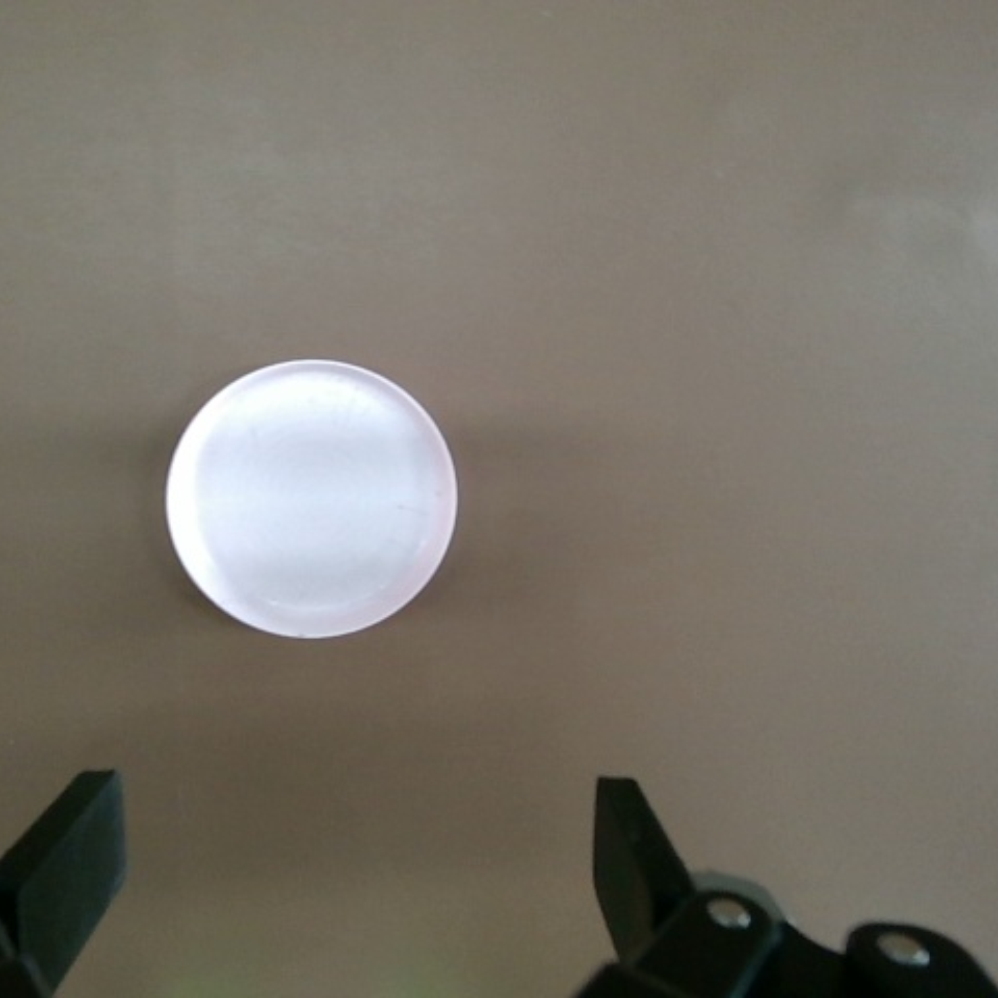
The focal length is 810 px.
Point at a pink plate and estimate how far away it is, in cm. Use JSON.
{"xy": [310, 500], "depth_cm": 53.6}
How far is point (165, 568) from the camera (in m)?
0.53
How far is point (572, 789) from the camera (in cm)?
62.4
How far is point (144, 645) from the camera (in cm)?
54.5
